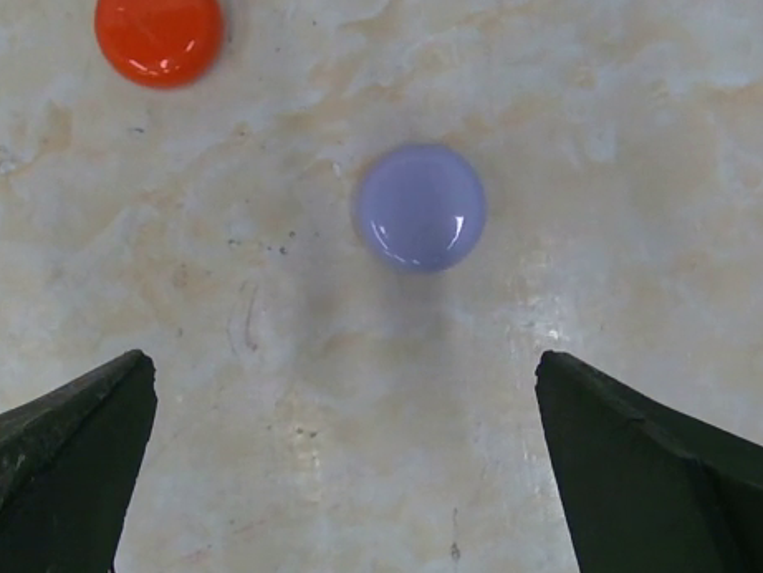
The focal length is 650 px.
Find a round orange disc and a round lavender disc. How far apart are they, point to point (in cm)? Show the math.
Round orange disc: at (158, 19), depth ≈ 24.2 cm
Round lavender disc: at (422, 204), depth ≈ 24.0 cm
Gap across the image ≈ 12.1 cm
Depth gap = 24.2 − 24.0 = 0.2 cm
Distance = √(gap across the image² + depth gap²) = √(12.1² + 0.2²) = 12.1 cm
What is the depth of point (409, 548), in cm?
26.5
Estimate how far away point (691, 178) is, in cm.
25.4
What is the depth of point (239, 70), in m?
0.26
